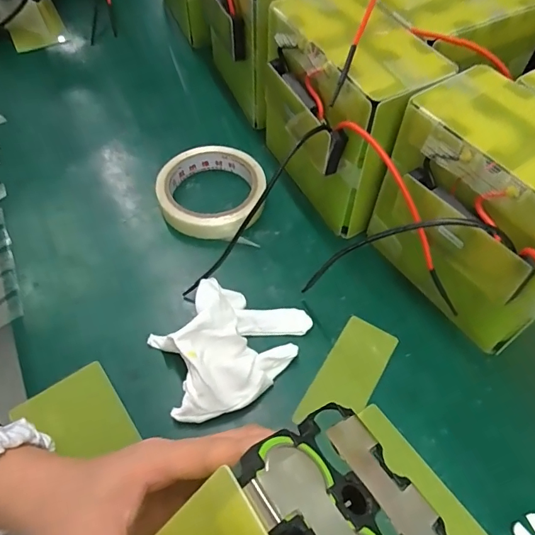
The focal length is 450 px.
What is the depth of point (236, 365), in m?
0.303
